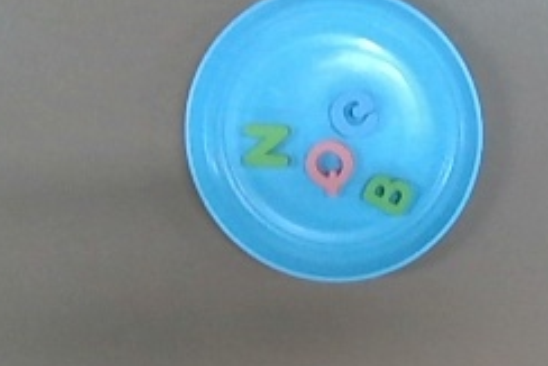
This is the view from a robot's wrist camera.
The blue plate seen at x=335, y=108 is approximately 197 mm in width.
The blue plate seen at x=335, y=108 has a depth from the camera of 594 mm.
